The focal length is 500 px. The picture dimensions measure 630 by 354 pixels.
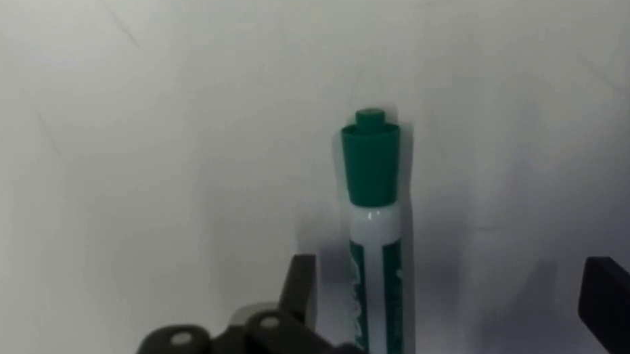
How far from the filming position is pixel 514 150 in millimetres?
164

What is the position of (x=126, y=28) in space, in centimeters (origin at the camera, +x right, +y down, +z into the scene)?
(-5.6, -4.4, 15.7)

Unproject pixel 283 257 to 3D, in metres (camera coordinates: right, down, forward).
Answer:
(-0.011, 0.029, 0.180)

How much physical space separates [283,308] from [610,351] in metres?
0.095

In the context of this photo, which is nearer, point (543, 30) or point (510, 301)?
point (543, 30)

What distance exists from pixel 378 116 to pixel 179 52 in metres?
0.064

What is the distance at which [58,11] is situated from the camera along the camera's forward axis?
0.511 feet

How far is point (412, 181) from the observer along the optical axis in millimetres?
169

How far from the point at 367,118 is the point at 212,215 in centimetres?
6.4

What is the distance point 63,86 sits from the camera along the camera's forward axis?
163 mm

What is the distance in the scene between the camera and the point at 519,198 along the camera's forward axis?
16.9 centimetres

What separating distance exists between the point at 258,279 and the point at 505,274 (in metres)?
0.092

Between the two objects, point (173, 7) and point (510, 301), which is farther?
point (510, 301)

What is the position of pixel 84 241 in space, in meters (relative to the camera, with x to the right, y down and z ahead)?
(-0.080, 0.023, 0.180)

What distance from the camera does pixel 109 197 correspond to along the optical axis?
0.175m

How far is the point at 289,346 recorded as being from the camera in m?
0.105

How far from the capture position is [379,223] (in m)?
0.161

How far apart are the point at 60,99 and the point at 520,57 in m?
0.145

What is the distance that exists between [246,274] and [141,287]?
3.9 centimetres

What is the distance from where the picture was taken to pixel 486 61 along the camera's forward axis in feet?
0.509

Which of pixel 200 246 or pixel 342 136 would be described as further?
pixel 200 246
